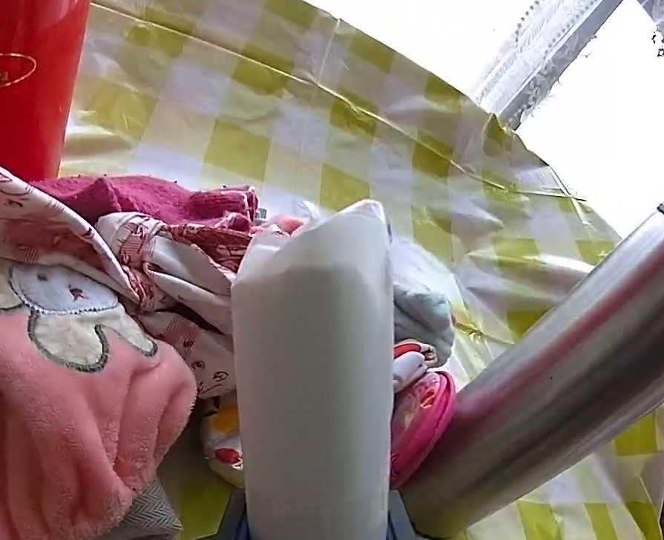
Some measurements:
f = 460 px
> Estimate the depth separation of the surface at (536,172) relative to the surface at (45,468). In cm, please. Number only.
55.2
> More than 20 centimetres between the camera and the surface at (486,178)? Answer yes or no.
yes
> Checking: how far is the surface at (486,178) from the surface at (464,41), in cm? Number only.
21.4
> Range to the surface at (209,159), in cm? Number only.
38.1
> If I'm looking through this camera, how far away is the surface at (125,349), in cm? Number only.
12.6
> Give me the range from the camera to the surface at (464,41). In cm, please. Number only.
59.2
